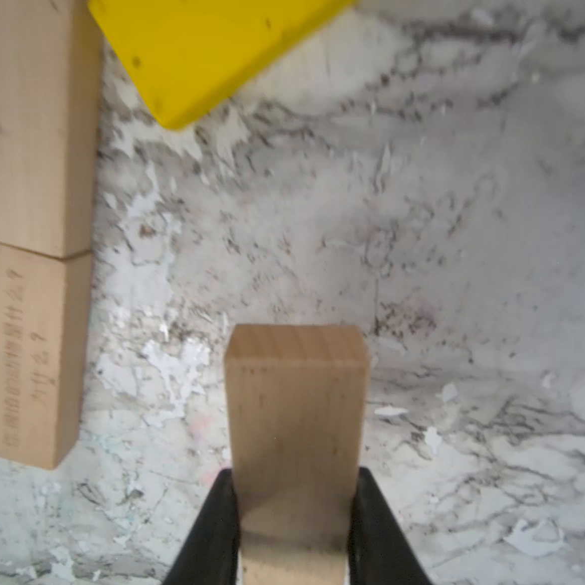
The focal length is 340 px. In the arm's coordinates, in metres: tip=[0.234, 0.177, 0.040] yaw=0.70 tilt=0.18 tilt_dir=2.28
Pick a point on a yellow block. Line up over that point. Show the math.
Yellow block: pixel (190, 46)
Spot straight below the gripper: (287, 491)
Offset right in the image ≈ -0.025 m
Offset up in the image ≈ 0.107 m
Image right, in the arm's axes = (cos(yaw), sin(yaw)) = (cos(0.70), sin(0.70)) = (0.765, 0.644)
Image up, in the arm's axes = (-sin(yaw), cos(yaw)) = (-0.644, 0.765)
Move = offset right * image right + offset up * image up = -0.025 * (0.765, 0.644) + 0.107 * (-0.644, 0.765) = (-0.088, 0.066) m
Target = tip + move = (0.234, 0.177) + (-0.088, 0.066) = (0.146, 0.243) m
Length of the move = sqrt((-0.088)^2 + 0.066^2) = 0.110 m
Lined up to begin with (within 0.02 m)? 0.110 >= 0.02, so no
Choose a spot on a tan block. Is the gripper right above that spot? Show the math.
Tan block: pixel (37, 287)
Spot straight below the gripper: (287, 491)
Offset right in the image ≈ -0.077 m
Offset up in the image ≈ 0.050 m
Image right, in the arm's axes = (cos(yaw), sin(yaw)) = (cos(0.70), sin(0.70)) = (0.765, 0.644)
Image up, in the arm's axes = (-sin(yaw), cos(yaw)) = (-0.644, 0.765)
Move = offset right * image right + offset up * image up = -0.077 * (0.765, 0.644) + 0.050 * (-0.644, 0.765) = (-0.091, -0.011) m
Target = tip + move = (0.234, 0.177) + (-0.091, -0.011) = (0.143, 0.166) m
Length of the move = sqrt((-0.091)^2 + (-0.011)^2) = 0.092 m
Lined up (within 0.02 m)? 0.092 >= 0.02, so no
